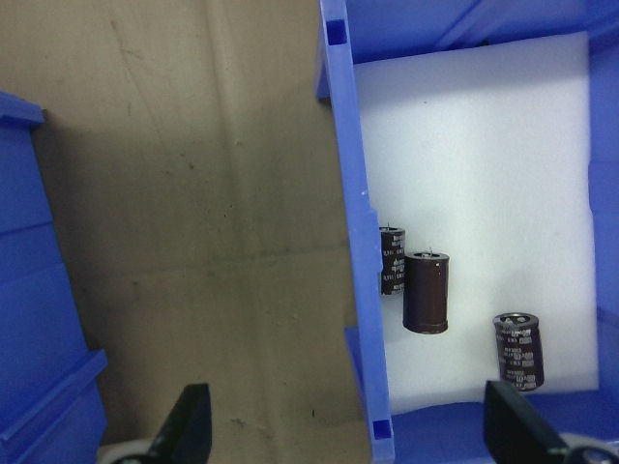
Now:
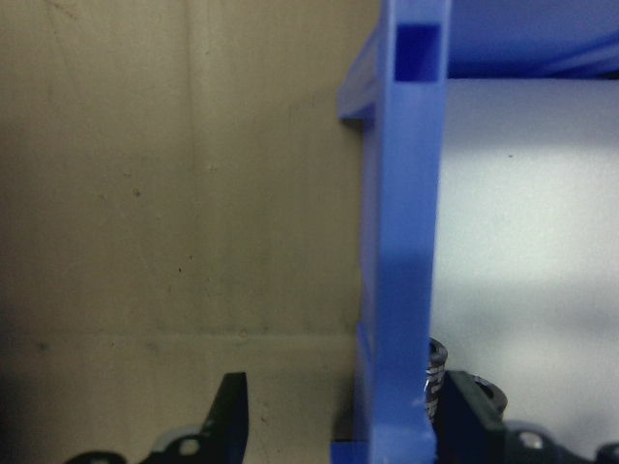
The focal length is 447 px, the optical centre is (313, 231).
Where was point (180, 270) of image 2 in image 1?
[224, 215]
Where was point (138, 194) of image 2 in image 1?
[191, 167]
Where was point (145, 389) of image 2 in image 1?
[209, 305]
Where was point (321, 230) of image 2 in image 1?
[315, 174]
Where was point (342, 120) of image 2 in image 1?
[318, 99]
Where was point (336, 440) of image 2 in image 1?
[346, 325]
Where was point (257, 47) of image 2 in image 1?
[257, 62]
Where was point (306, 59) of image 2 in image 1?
[289, 65]
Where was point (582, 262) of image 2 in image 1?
[485, 165]
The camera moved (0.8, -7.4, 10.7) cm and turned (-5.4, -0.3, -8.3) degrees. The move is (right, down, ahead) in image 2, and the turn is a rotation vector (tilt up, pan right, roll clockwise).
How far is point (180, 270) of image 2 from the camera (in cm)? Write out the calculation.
In image 1: (224, 215)
Lens distortion: small
With the camera's turn undone = (224, 215) rotated by (5.4, 0.3, 8.3) degrees = (232, 160)
Parallax in y = 160 - 270 = -110 px
Pixels from centre = 160 - 231 = -71 px
Depth = (focal length × move down - pixels from centre × move ahead) / parallax = (447 × (-7.4) - (-71) × 10.7) / (-110) = (-3307.8 - (-759.7)) / (-110) = -2548.1 / (-110) = 23.2 cm
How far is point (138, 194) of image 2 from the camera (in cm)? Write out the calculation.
In image 1: (191, 167)
Lens distortion: small
With the camera's turn undone = (191, 167) rotated by (5.4, 0.3, 8.3) degrees = (205, 106)
Parallax in y = 106 - 194 = -88 px
Pixels from centre = 106 - 231 = -125 px
Depth = (focal length × move down - pixels from centre × move ahead) / parallax = (447 × (-7.4) - (-125) × 10.7) / (-88) = (-3307.8 - (-1337.5)) / (-88) = -1970.3 / (-88) = 22.4 cm
